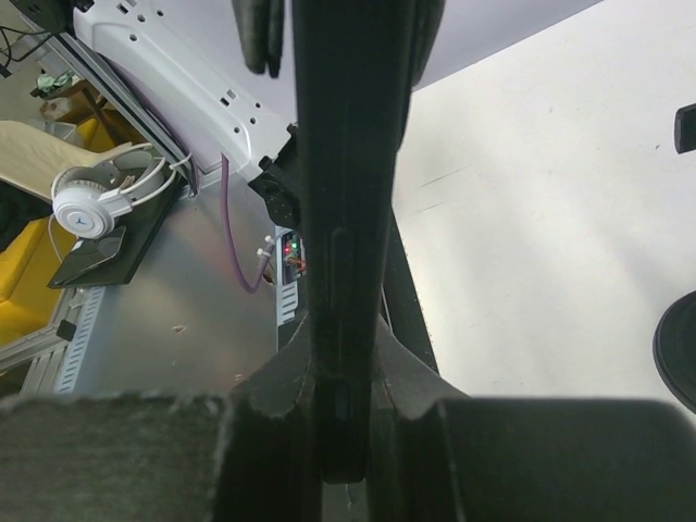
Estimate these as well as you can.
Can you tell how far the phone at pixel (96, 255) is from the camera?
71.8 centimetres

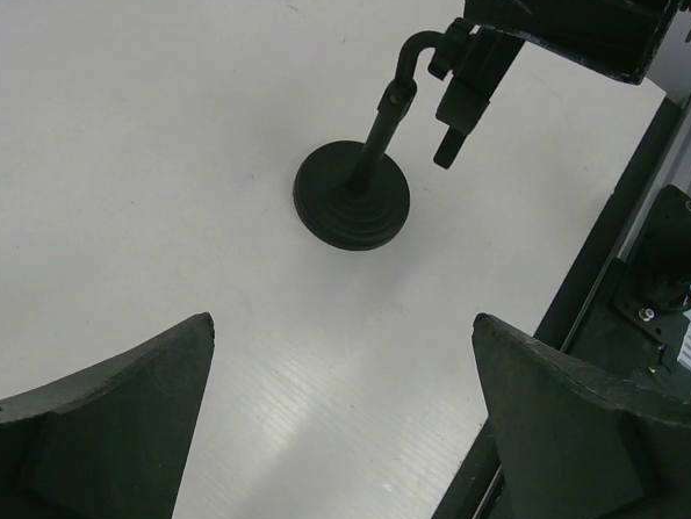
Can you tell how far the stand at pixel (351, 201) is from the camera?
41.6 centimetres

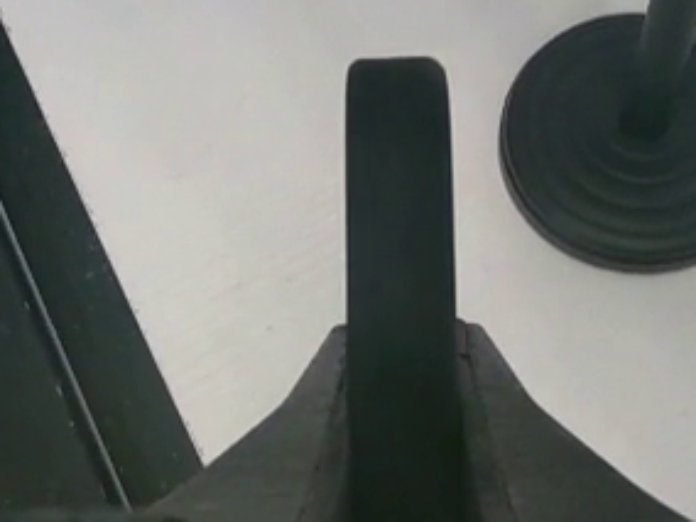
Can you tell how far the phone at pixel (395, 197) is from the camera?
11.5 centimetres

